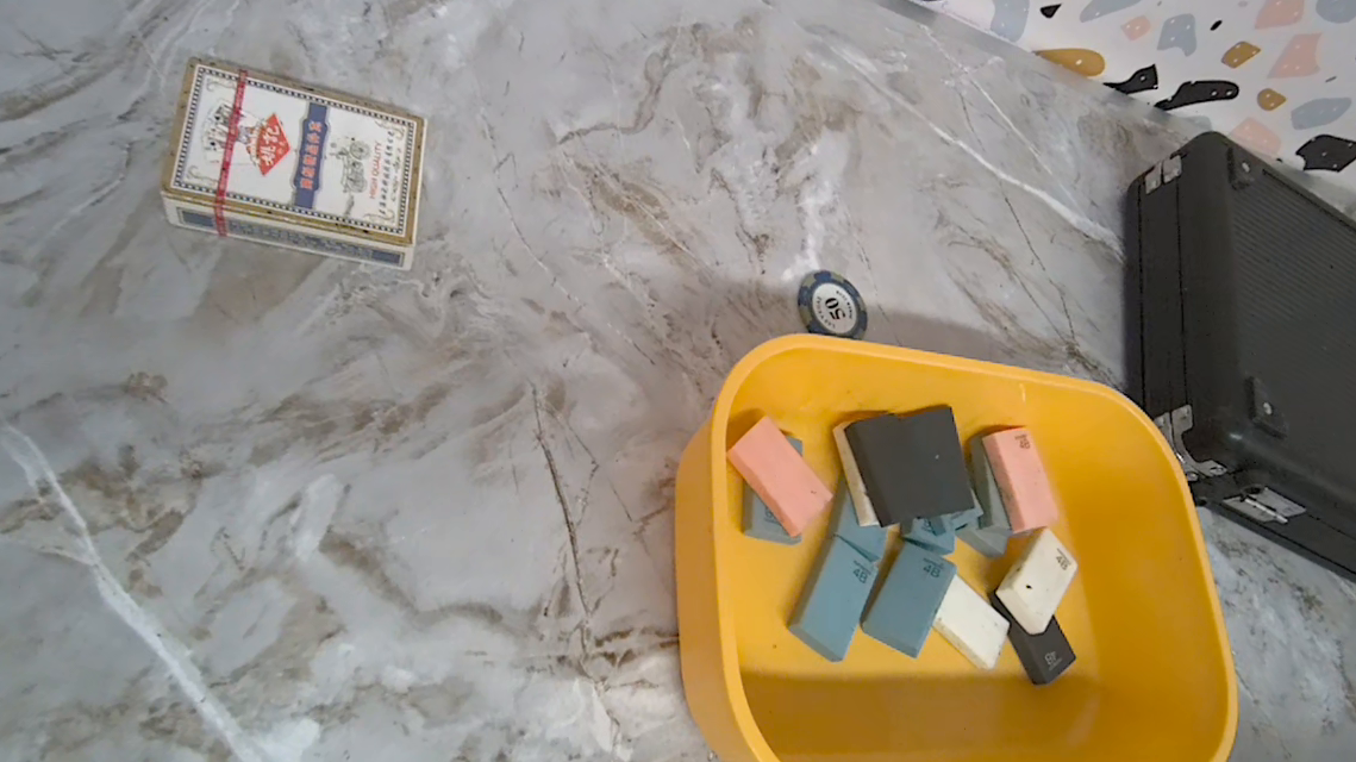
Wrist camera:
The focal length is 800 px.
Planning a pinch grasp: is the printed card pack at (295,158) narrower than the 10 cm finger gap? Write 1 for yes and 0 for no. 1
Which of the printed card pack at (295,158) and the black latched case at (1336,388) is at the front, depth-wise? The printed card pack
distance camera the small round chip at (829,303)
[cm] Approx. 40.6 cm
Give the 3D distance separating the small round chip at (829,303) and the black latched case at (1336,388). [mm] Approx. 296 mm
